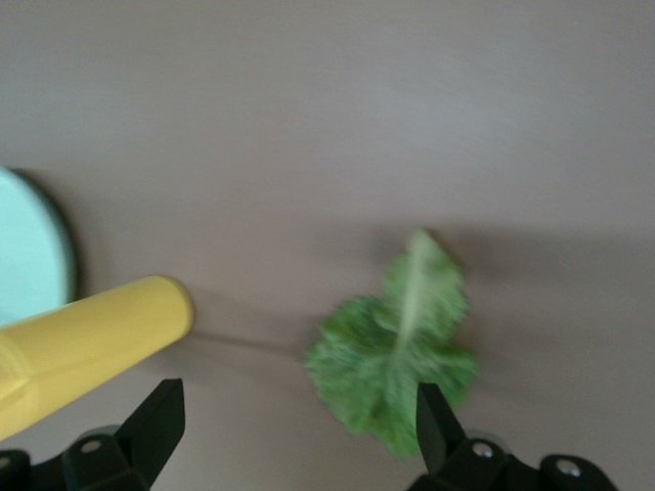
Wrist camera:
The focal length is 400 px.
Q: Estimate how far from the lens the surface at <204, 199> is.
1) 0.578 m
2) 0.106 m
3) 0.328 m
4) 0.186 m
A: 3)
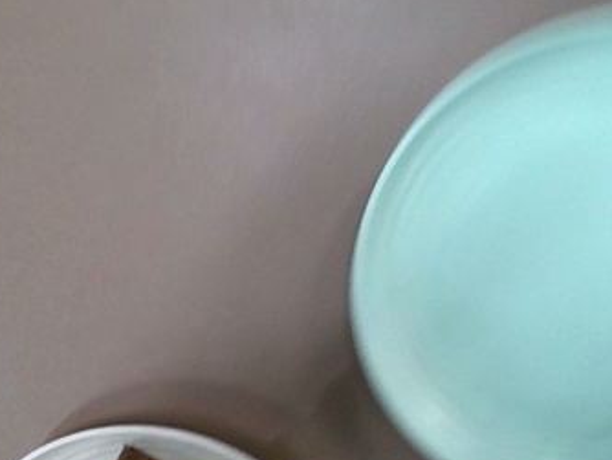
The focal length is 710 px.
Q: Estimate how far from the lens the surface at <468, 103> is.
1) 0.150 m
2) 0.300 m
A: 2)
